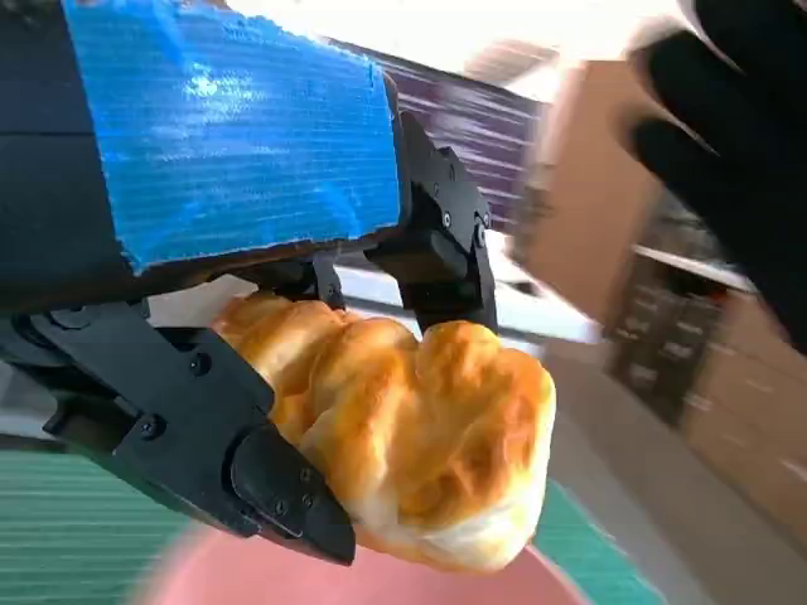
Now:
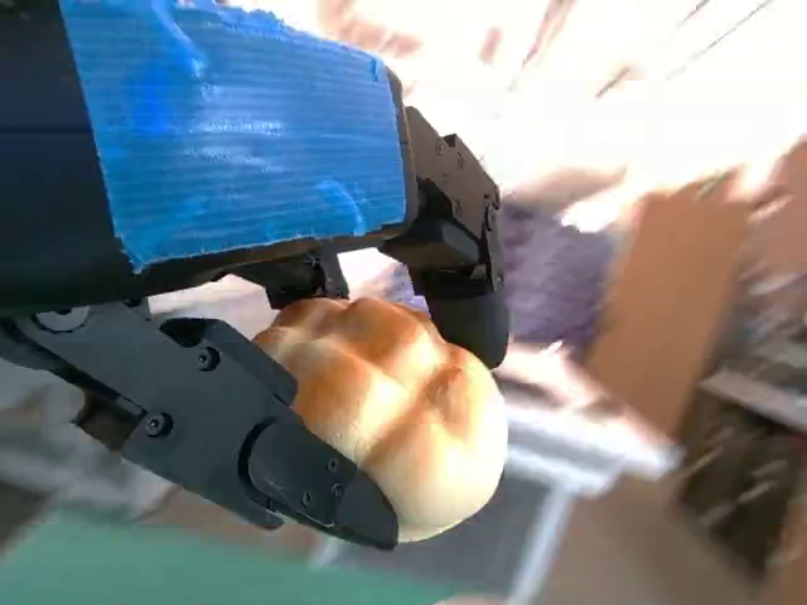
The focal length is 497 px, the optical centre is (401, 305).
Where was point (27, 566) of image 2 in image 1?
out of view
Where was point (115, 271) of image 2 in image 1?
on the gripper
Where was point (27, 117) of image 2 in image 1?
on the gripper
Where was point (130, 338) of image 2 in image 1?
on the gripper
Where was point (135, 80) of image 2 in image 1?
on the gripper
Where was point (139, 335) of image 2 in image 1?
on the gripper
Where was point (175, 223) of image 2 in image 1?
on the gripper
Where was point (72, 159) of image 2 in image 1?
on the gripper
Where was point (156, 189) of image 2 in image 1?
on the gripper
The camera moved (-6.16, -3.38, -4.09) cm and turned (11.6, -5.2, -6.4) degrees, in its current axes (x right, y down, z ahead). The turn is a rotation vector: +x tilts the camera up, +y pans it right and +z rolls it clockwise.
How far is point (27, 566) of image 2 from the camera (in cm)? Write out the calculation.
Same point in image 1: out of view, so can't triangulate
Estimated depth ~ 36.3 cm
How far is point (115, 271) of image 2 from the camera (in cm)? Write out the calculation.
Same point in image 1: it moves with the camera, so can't triangulate
Estimated depth ~ 5.5 cm
